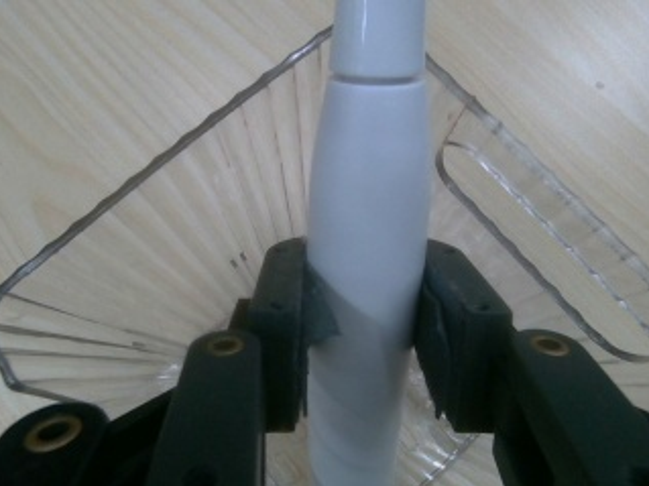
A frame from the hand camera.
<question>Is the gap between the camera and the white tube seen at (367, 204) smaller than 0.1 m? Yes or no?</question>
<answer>yes</answer>
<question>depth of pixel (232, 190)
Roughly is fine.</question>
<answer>~0.19 m</answer>
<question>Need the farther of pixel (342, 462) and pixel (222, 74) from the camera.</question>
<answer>pixel (222, 74)</answer>
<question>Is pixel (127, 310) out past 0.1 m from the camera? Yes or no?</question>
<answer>yes</answer>
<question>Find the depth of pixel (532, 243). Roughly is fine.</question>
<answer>~0.20 m</answer>
